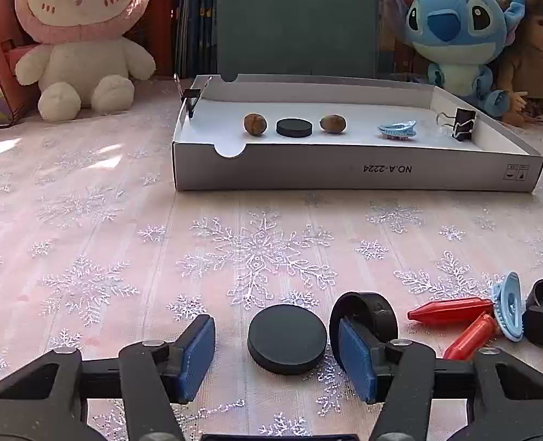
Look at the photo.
> Which is closer: the spot at pixel 485,164, the cap seen at 365,314?
A) the spot at pixel 485,164
B) the cap seen at 365,314
B
> Depth reading at the black disc seen at 287,339?
A) 20.4 inches
B) 6.2 inches
C) 37.0 inches
D) 11.3 inches
B
> Compare the depth of the spot at pixel 250,286 and the spot at pixel 201,416; which is closer to the camera?
A) the spot at pixel 250,286
B) the spot at pixel 201,416
B
> Say the depth of the spot at pixel 79,20.
A) 48.0 inches
B) 21.8 inches
C) 32.4 inches
D) 14.7 inches
D
> Compare the depth of the spot at pixel 303,245 and the spot at pixel 330,84; which is closer to the camera?
A) the spot at pixel 330,84
B) the spot at pixel 303,245
B
> Give the depth of the spot at pixel 89,331 relative to the camera.
A) 6.4 inches
B) 3.9 inches
A
